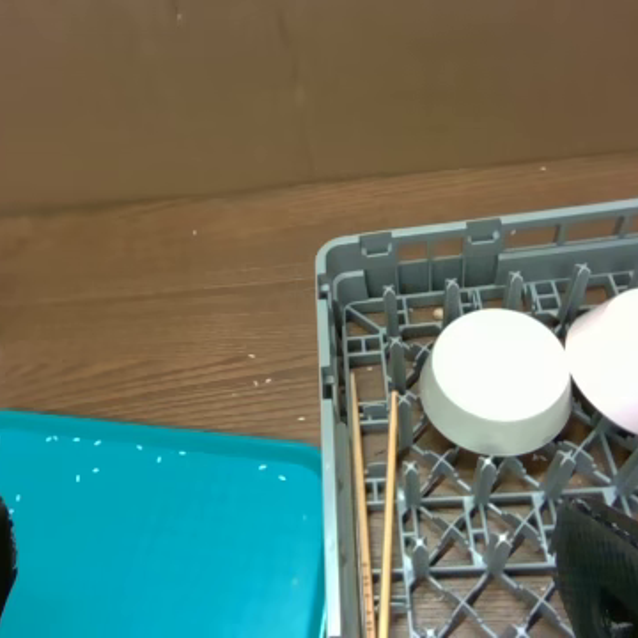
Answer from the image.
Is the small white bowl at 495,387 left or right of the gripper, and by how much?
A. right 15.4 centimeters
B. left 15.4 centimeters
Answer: A.
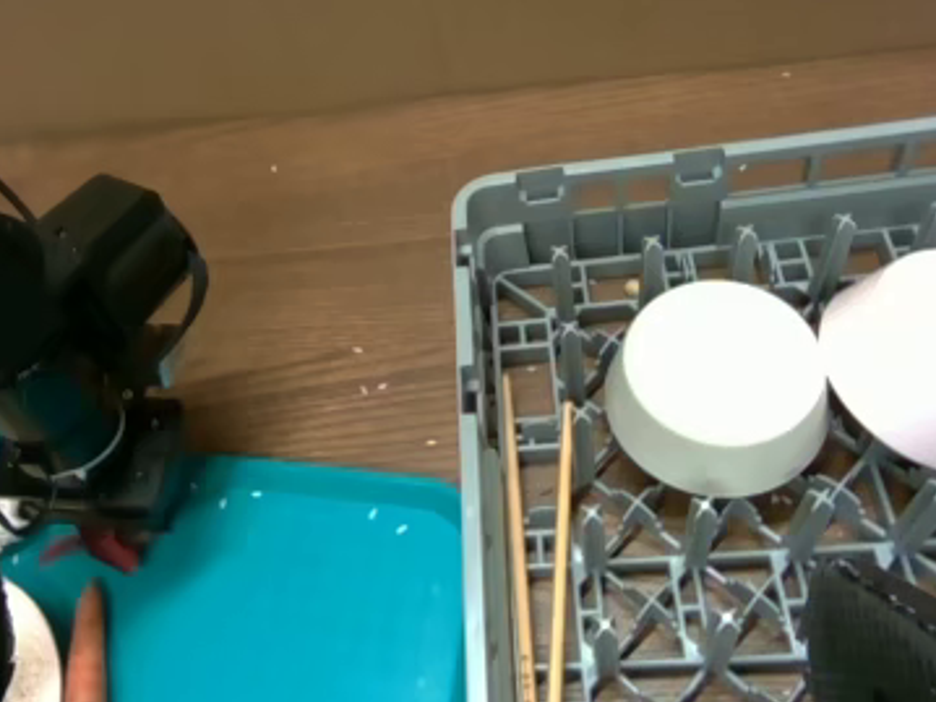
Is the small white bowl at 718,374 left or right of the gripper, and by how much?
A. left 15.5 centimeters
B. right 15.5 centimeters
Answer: B.
